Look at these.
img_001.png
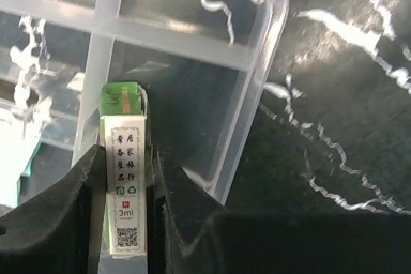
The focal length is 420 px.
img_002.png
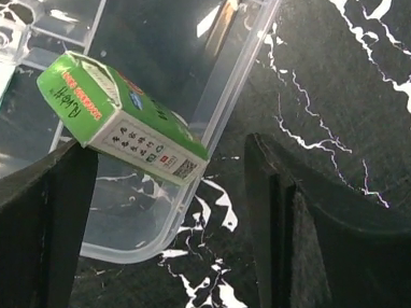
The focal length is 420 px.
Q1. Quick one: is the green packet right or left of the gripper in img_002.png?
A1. left

